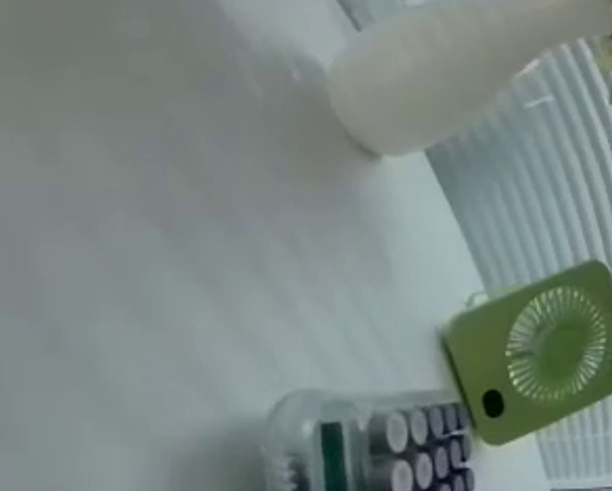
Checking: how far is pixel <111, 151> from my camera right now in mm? 114
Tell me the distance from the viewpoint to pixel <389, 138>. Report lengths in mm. 257
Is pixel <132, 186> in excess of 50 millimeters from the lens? Yes
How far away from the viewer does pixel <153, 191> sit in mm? 119
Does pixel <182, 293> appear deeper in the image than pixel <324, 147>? No
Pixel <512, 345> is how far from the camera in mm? 210
